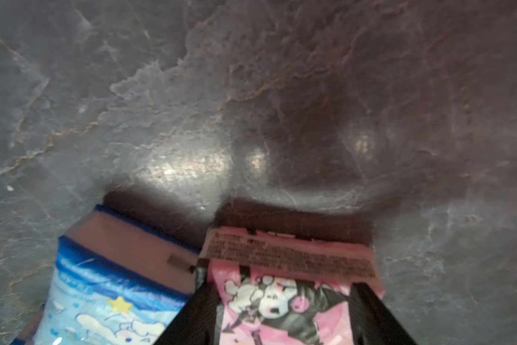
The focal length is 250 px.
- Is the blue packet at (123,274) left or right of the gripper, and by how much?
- About 6.0 centimetres to the left, I think.
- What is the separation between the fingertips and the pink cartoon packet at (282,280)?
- The gap is 0.8 centimetres.
